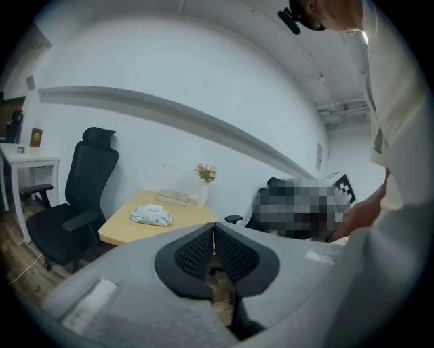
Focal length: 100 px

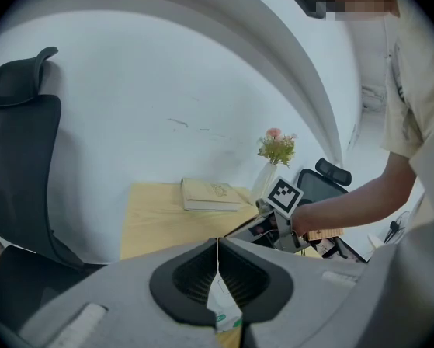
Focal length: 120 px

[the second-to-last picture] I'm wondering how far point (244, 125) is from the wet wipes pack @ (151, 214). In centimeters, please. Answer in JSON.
{"result_cm": 99.4}
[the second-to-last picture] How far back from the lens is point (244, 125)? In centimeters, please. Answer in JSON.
{"result_cm": 89.7}
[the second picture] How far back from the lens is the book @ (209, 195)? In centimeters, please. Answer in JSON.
{"result_cm": 41.3}
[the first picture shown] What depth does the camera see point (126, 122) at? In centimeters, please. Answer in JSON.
{"result_cm": 67.3}
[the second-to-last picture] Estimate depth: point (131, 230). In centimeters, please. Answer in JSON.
{"result_cm": 32.9}
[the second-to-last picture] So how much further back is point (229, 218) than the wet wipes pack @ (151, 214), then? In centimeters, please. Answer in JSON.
{"result_cm": 52.8}
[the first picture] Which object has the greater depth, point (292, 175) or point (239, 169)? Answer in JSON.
{"result": "point (292, 175)"}
